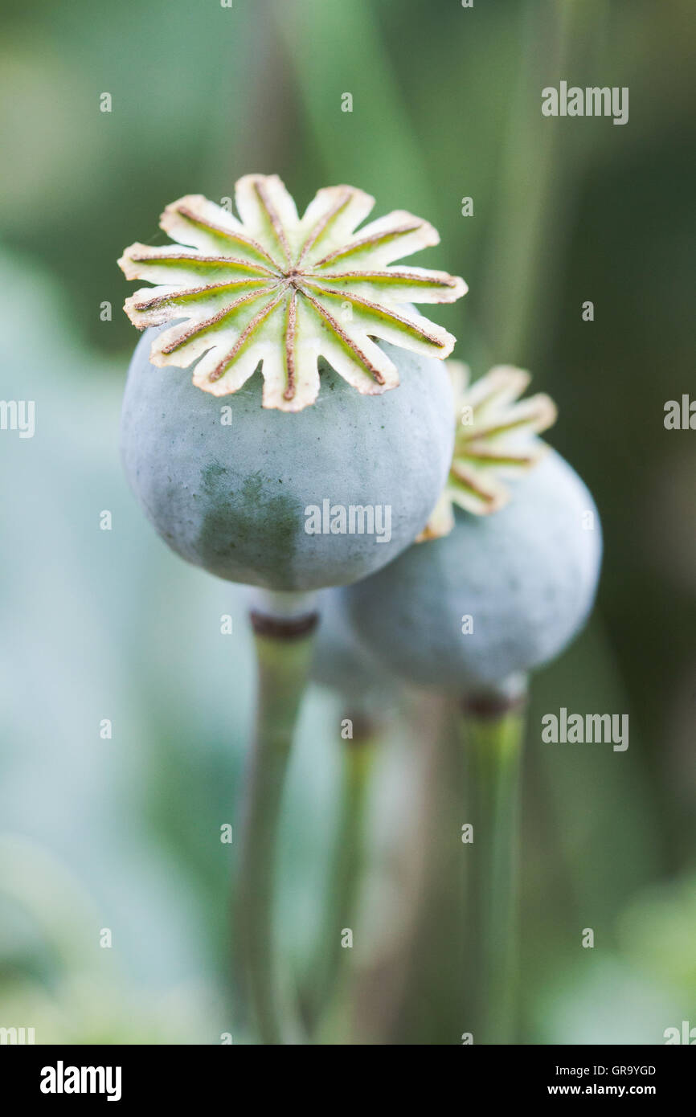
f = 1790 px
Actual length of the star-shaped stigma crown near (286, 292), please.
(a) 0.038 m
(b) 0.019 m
a
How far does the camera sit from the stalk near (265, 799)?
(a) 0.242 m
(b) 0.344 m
a
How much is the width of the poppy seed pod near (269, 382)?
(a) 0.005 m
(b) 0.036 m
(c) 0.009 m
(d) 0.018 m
b
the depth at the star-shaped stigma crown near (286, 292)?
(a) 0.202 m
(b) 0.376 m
a
